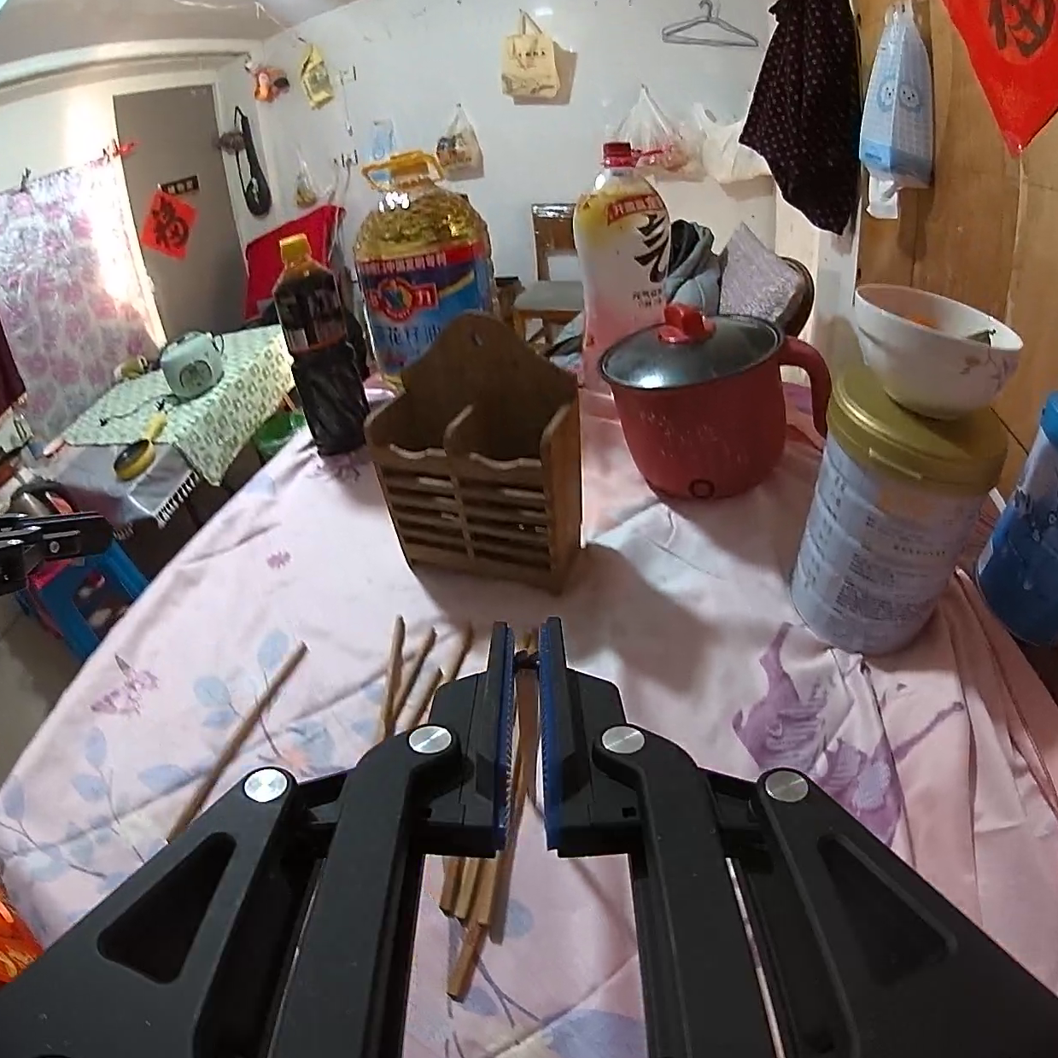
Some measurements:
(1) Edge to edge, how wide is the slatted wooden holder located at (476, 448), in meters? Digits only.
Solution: 0.155
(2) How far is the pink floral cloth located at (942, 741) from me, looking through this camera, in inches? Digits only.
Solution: 9.1
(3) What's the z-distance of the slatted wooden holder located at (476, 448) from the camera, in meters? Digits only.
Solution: 0.382
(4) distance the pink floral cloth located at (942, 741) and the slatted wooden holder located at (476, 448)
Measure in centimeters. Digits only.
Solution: 38.8
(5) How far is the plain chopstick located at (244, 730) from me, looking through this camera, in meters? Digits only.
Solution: 0.319
